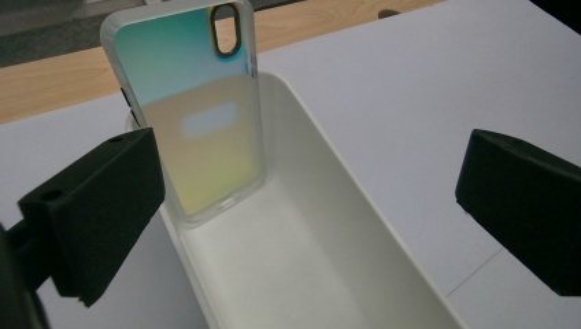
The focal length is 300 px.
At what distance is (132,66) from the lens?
13.8cm

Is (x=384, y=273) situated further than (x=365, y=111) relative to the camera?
No

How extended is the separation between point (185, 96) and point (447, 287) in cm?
23.6

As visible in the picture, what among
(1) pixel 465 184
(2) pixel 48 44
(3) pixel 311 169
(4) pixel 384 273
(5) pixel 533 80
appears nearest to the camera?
(1) pixel 465 184

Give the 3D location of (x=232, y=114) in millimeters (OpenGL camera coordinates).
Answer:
(-40, 34, -203)

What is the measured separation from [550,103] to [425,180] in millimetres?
239

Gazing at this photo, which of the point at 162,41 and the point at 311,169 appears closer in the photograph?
the point at 162,41

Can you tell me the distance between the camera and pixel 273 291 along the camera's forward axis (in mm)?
210

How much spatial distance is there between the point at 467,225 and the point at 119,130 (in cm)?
32.0

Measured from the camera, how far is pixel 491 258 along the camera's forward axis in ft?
0.82

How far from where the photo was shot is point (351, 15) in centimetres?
44.7

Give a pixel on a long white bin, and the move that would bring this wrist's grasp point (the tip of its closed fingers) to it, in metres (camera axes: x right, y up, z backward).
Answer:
[322,170], offset (0.015, -0.008, -0.076)

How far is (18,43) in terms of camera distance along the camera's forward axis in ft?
3.71

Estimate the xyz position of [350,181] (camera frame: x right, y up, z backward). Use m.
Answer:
(0.032, -0.009, -0.162)

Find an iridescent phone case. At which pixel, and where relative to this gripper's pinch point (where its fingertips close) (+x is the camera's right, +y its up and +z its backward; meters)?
(195, 124), offset (-0.066, 0.022, -0.084)

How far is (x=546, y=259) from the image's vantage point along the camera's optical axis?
6.4 centimetres

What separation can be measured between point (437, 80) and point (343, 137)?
0.545 ft

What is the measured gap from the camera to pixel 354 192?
0.532 feet

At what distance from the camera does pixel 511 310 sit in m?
0.23
